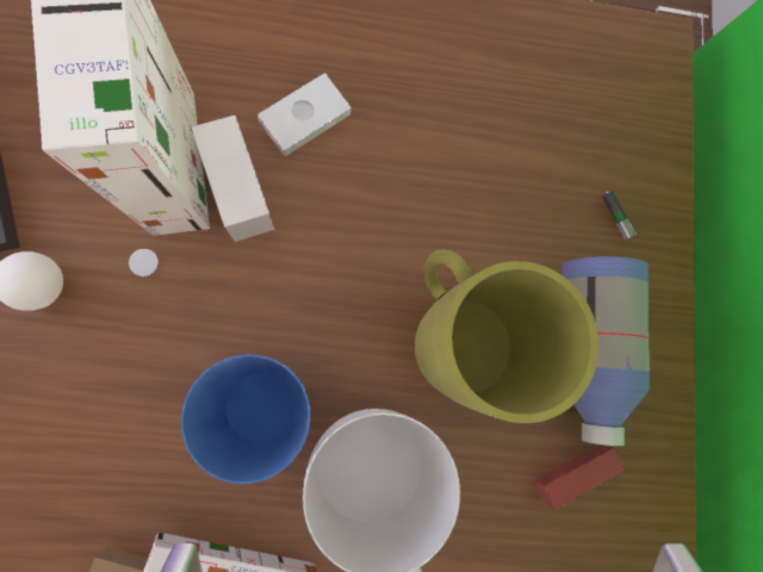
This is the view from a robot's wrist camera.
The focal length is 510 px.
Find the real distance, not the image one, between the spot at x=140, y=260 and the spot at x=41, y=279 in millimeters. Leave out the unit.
67

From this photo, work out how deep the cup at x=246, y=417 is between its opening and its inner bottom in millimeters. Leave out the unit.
78

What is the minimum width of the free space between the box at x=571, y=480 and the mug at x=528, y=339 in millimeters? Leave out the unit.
77

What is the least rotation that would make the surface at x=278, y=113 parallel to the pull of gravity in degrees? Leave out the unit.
90

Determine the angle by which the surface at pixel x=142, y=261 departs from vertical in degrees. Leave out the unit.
90

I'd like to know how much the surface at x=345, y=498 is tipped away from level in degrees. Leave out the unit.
0

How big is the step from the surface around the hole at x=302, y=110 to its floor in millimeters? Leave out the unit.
6

